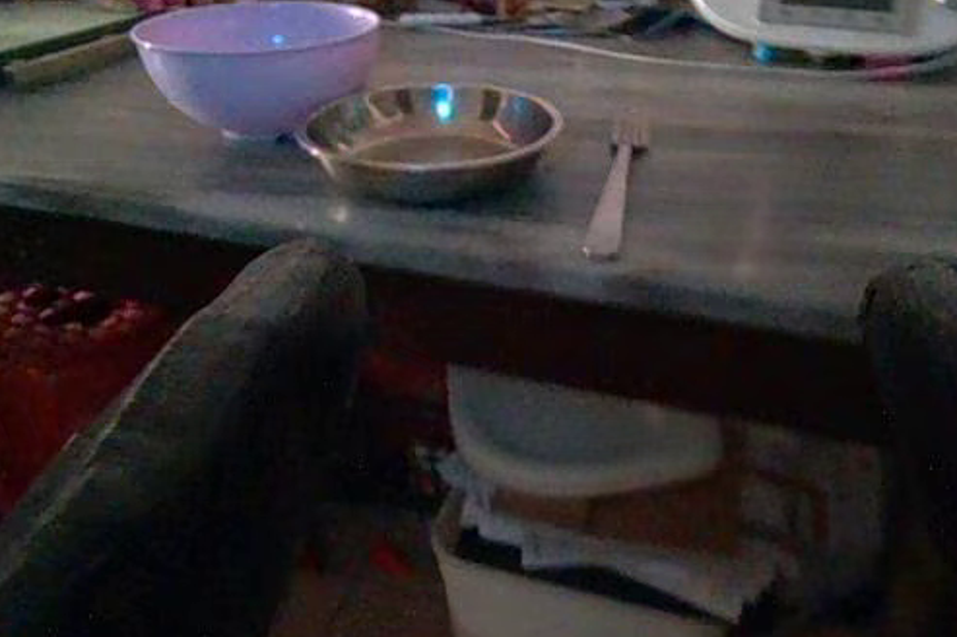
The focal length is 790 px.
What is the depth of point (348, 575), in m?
1.026
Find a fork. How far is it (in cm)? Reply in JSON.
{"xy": [629, 131], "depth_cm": 48.9}
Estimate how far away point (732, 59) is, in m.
0.660
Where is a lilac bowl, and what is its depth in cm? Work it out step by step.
Location: (251, 68)
Endpoints: (150, 75), (373, 63)
Size in pixels = √((373 − 150)² + (75 − 63)²) = 223 px
Physical size ≈ 12.0 cm
Depth = focal length × physical size ÷ size in pixels = 790 × 12.0 ÷ 223 = 42.5 cm
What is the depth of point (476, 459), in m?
0.811
